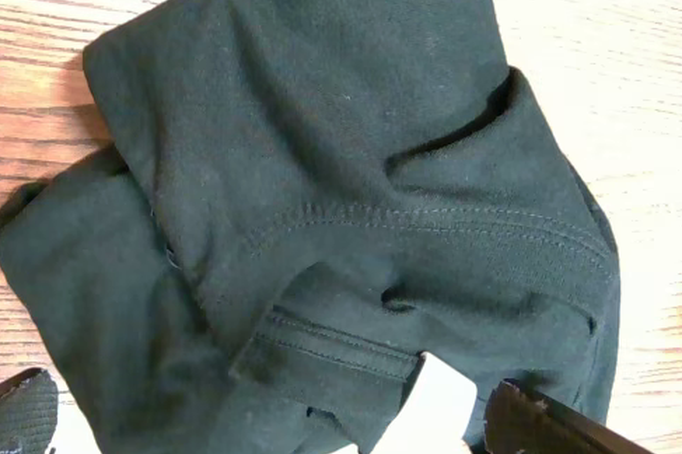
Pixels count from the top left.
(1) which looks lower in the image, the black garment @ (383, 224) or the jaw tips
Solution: the jaw tips
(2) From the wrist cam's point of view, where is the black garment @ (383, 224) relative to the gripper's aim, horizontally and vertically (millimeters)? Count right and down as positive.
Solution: [+34, -12]
